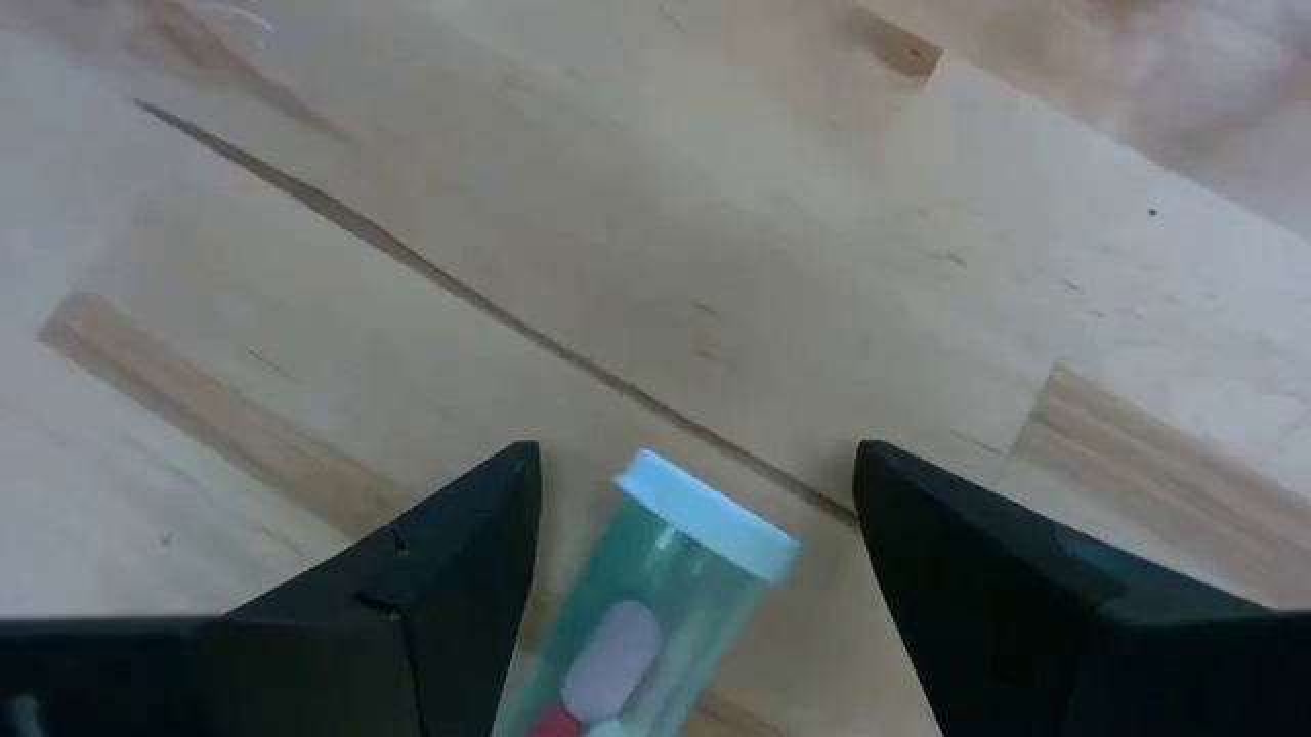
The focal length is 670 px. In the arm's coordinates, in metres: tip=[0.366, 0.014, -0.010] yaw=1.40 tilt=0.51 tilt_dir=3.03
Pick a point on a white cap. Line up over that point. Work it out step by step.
White cap: pixel (666, 490)
Spot straight below the gripper: (714, 474)
Offset right in the picture ≈ -0.008 m
Offset up in the picture ≈ -0.003 m
Picture right, in the arm's axes = (cos(yaw), sin(yaw)) = (cos(1.40), sin(1.40)) = (0.170, 0.985)
Picture up, in the arm's axes = (-sin(yaw), cos(yaw)) = (-0.985, 0.170)
Move = offset right * picture right + offset up * picture up = -0.008 * (0.170, 0.985) + (-0.003) * (-0.985, 0.170) = (0.002, -0.008) m
New position = tip + move = (0.366, 0.014) + (0.002, -0.008) = (0.368, 0.006) m
Distance to move = sqrt(0.002^2 + (-0.008)^2) = 0.008 m
Lined up before moving (within 0.02 m)? 0.008 < 0.02, so yes
